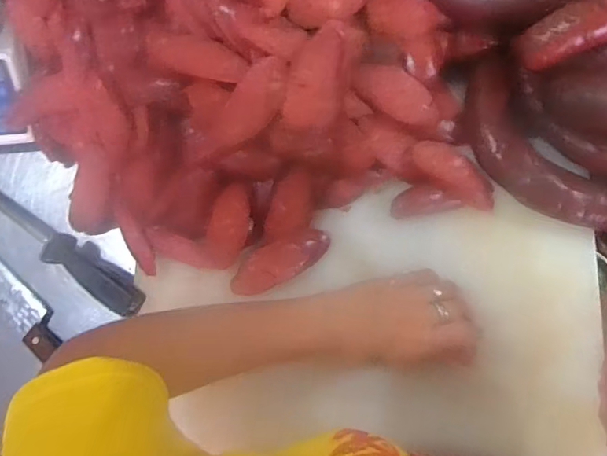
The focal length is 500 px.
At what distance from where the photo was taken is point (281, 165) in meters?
0.465

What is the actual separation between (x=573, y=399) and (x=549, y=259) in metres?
0.119

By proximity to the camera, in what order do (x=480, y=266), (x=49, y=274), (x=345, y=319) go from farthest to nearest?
1. (x=49, y=274)
2. (x=480, y=266)
3. (x=345, y=319)

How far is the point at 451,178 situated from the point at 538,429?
23.2cm

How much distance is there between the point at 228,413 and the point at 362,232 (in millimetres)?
214

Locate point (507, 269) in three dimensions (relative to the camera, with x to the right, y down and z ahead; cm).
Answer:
(18.7, 3.8, 45.5)

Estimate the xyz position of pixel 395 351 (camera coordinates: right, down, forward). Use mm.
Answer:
(76, 102, 411)

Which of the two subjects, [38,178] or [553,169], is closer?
[553,169]

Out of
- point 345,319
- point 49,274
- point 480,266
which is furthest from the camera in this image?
point 49,274

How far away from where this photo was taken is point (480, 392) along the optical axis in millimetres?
453

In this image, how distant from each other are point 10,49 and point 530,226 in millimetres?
557

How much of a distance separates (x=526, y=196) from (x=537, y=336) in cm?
12.5

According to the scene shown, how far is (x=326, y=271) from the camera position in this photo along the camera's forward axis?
19.12 inches

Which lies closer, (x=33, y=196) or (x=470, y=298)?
(x=470, y=298)

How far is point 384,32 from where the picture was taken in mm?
439

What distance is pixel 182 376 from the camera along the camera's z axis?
38.0cm

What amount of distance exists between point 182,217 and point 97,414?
223mm

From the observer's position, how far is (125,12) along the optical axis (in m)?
0.449

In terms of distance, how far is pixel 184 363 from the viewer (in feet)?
1.244

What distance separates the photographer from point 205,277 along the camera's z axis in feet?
1.637

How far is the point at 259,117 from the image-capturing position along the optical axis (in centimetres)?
44.2

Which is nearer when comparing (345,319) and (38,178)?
(345,319)

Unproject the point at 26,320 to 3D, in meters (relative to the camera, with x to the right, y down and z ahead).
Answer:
(-0.310, 0.103, 0.557)
